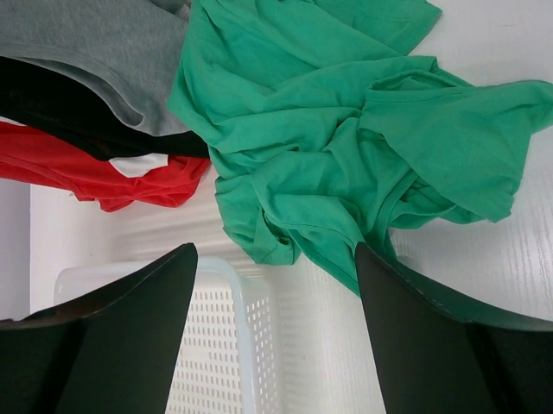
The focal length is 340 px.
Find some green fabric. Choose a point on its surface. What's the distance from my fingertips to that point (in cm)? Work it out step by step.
Where the fingertips would meet: pixel (274, 251), depth ≈ 14.9 cm
Green fabric: pixel (342, 138), depth ≈ 31.2 cm
Ahead = object depth - fingertip depth = 31.2 - 14.9 = 16.3 cm
Right of the fingertips ≈ 6.2 cm
Down from the fingertips ≈ -8.5 cm
Total distance = √(ahead² + right² + down²) = √(16.3² + 6.2² + (-8.5)²) = 19.4 cm
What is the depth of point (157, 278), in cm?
10.4
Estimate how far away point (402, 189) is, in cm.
29.7
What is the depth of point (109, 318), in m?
0.075
